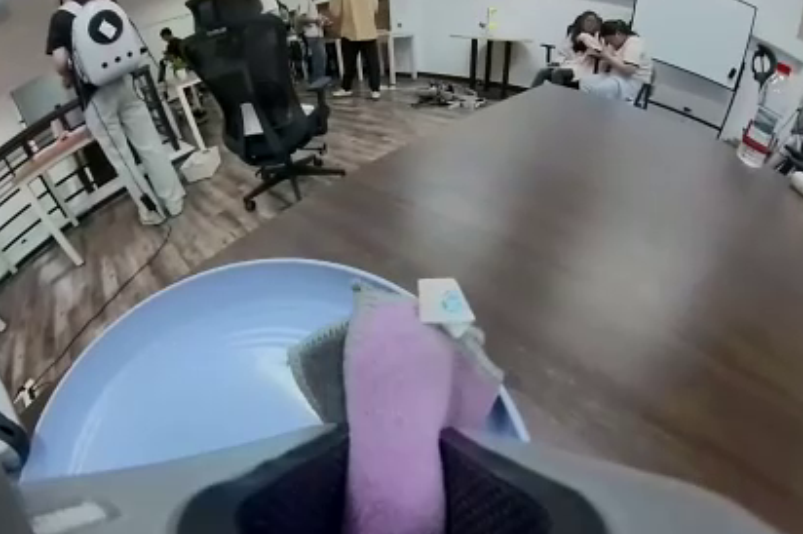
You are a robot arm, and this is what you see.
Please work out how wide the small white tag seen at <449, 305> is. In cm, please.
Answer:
Around 2.0 centimetres across.
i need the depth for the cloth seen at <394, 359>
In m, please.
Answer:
The depth is 0.106 metres.
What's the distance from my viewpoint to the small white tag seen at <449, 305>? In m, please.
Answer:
The depth is 0.116 metres.
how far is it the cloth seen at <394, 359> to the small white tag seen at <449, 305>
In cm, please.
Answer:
About 3.1 centimetres apart.
